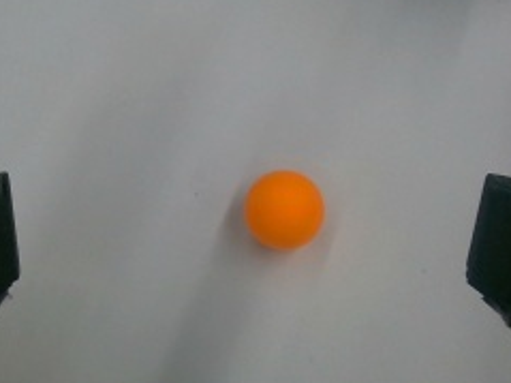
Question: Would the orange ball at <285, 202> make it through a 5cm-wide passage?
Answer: yes

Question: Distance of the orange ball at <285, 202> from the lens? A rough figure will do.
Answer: about 23cm

